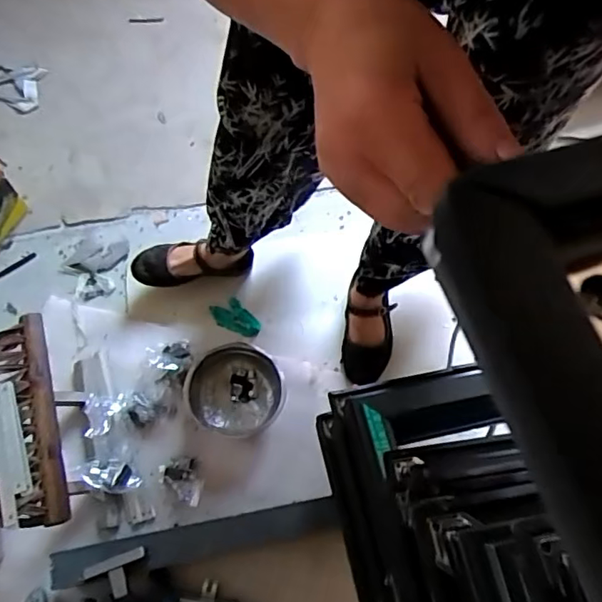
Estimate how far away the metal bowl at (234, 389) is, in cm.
108.8
